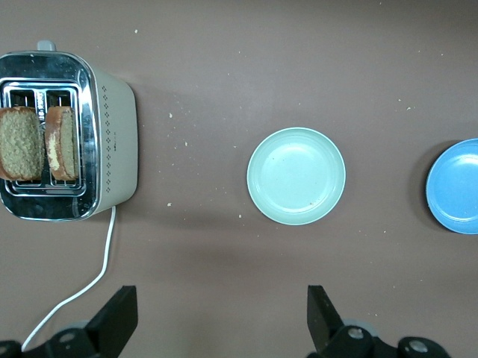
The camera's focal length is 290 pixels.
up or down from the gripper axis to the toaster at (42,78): Up.
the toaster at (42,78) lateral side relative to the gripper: Left.
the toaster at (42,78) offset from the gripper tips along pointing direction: 25.8cm.
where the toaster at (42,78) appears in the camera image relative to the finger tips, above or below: Above.
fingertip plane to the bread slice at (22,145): 25.5cm.
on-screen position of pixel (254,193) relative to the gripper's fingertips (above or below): Above.
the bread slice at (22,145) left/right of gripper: Left.
